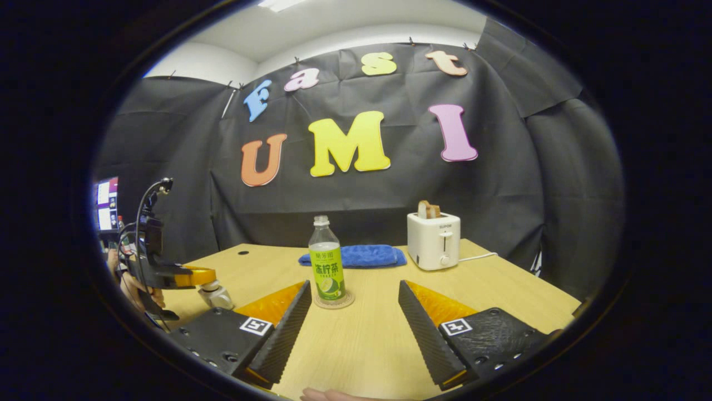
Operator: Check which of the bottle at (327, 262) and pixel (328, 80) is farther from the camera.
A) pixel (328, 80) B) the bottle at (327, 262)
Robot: A
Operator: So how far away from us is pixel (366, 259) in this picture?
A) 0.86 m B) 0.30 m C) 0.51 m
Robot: C
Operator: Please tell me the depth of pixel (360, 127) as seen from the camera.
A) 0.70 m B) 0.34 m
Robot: A
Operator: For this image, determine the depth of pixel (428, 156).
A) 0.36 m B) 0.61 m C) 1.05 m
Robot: B
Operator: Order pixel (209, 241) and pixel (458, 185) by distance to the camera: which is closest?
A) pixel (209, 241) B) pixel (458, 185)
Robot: B
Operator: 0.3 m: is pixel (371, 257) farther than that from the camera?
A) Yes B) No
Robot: A
